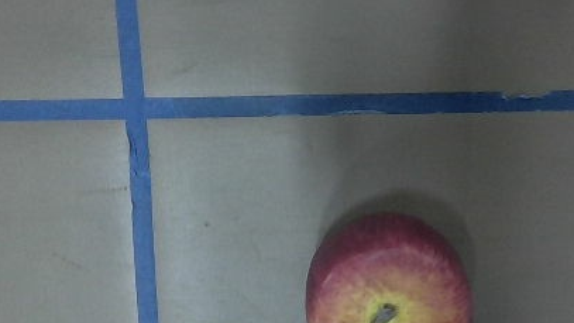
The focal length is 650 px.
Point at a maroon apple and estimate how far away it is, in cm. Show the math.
Location: (389, 301)
Opposite edges: (306, 303), (470, 303)
Size in pixels = 470 − 306 = 164 px
Actual size ≈ 6.5 cm
Depth = focal length × actual size / size in pixels = 650 × 6.5 / 164 = 25.8 cm
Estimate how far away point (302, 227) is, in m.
0.265
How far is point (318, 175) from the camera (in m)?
0.263
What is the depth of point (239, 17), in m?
0.253
